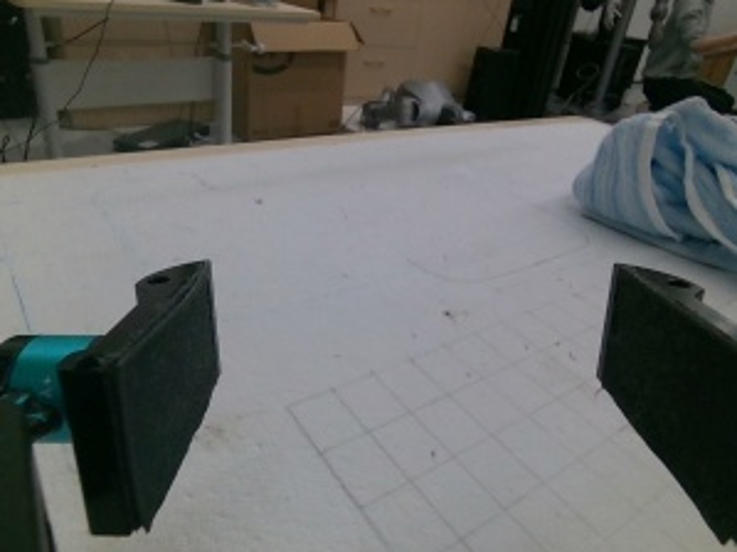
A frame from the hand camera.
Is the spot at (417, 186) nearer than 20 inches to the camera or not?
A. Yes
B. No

A

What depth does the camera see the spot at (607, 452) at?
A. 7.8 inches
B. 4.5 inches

A

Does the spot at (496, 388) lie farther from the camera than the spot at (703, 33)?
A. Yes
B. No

B

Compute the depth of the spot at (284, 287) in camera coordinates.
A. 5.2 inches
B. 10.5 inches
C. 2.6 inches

B

